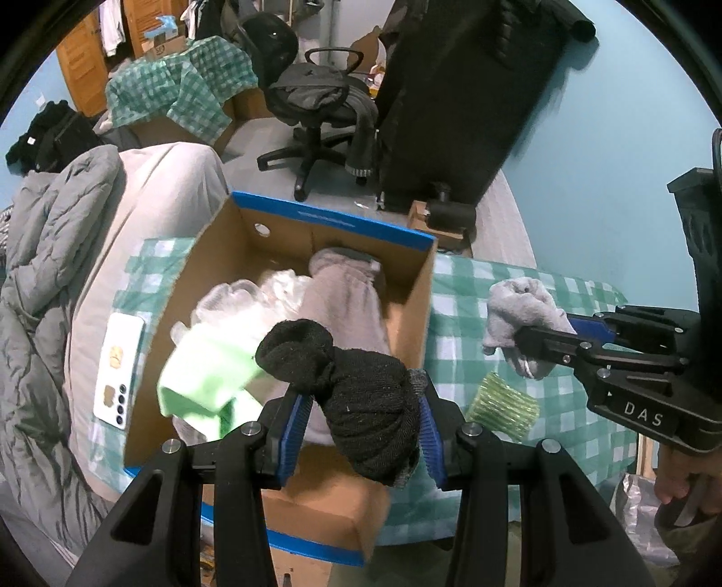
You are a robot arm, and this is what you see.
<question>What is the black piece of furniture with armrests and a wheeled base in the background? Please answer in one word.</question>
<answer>Chair</answer>
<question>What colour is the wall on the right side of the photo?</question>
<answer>Light blue</answer>
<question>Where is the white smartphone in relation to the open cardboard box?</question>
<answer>The white smartphone is to the left of the open cardboard box.</answer>
<question>Does pixel (x=164, y=229) fall at a range of less than 300 mm from the camera? Return a boolean.</question>
<answer>False</answer>
<question>checking depth order, pixel (x=421, y=321) or the green-and-white checked cloth at (x=492, y=289) nearer the camera? Tell me briefly.</question>
<answer>Going with the green-and-white checked cloth at (x=492, y=289).</answer>
<question>How far is pixel (x=144, y=228) from me, looking through this camera? Tell me briefly.</question>
<answer>626 mm or so.</answer>
<question>Of the grey knitted garment at (x=348, y=298) and the pale green folded cloth at (x=203, y=379), which one is farther from the camera? Answer in a sentence.</question>
<answer>The grey knitted garment sits farther back.</answer>
